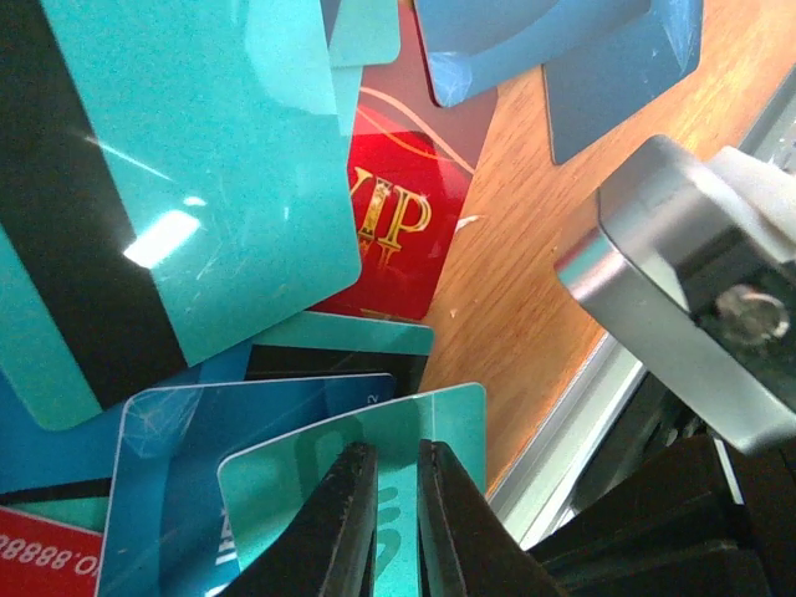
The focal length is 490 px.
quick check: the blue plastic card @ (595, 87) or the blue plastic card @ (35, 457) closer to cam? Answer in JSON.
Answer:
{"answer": "blue plastic card @ (35, 457)"}
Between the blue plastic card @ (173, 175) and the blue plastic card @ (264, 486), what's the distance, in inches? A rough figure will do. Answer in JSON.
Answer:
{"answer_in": 2}
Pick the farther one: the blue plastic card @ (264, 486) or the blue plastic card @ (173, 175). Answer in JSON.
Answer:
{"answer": "blue plastic card @ (264, 486)"}
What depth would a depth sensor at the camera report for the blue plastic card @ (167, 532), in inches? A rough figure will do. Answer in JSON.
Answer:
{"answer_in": 3}
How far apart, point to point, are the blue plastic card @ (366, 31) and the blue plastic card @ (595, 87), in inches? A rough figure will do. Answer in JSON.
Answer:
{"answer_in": 3}
